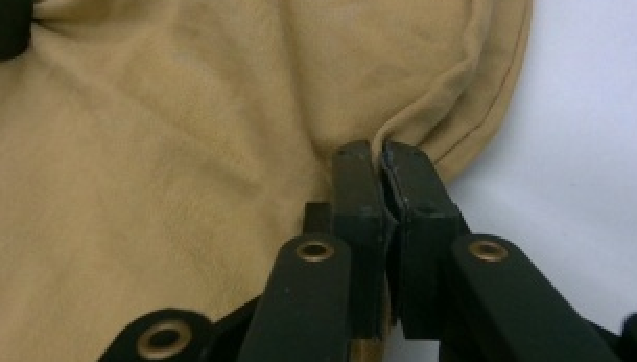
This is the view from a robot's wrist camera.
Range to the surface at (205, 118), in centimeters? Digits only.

10.8

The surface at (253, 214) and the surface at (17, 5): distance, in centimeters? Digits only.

9.0

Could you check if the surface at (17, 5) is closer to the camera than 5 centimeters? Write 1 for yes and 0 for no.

0

